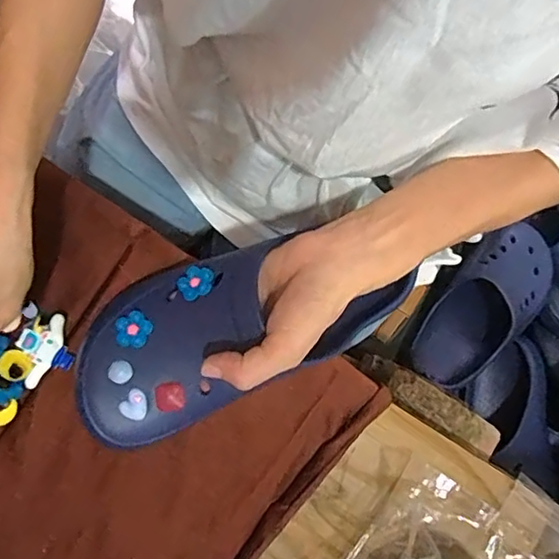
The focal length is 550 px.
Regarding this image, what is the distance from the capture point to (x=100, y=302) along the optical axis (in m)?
0.416

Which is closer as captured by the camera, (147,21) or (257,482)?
(257,482)

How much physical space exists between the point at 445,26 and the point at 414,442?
30.7cm

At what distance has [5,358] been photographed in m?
0.395

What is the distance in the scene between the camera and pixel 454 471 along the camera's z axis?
1.407 ft

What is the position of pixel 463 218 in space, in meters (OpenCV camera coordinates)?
(0.113, -0.038, 0.349)

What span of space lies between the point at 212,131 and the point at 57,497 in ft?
1.053

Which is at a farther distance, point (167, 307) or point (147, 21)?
point (147, 21)

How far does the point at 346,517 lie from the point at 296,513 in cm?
4.0

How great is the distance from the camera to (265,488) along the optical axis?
16.50 inches

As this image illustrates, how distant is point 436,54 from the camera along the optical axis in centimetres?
24.4

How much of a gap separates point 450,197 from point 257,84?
0.478 feet

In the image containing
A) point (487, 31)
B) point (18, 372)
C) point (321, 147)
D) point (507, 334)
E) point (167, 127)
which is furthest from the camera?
point (507, 334)

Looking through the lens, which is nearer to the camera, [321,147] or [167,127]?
[321,147]

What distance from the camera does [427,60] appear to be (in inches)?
9.80

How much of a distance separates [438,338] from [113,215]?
17.68 inches

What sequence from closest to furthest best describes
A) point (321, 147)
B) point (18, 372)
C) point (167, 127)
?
point (321, 147), point (18, 372), point (167, 127)

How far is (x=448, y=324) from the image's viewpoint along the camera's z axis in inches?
27.88

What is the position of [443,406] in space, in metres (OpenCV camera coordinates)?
(0.137, 0.107, 0.477)

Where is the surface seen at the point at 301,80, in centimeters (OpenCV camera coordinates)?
(1.2, -11.4, 31.2)

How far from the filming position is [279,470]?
0.421 meters

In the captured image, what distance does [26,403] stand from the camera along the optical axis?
40.3 centimetres

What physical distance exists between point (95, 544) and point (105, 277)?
19.8 centimetres
